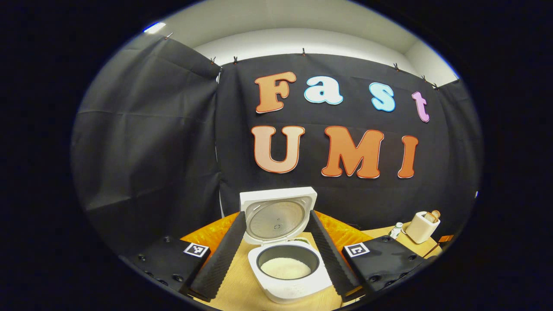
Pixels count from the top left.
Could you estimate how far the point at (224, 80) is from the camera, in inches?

Looks like 34.3 in.

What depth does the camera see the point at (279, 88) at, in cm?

77.8 cm from the camera.

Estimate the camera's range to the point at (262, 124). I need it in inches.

32.1 in.

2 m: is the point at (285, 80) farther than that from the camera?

No

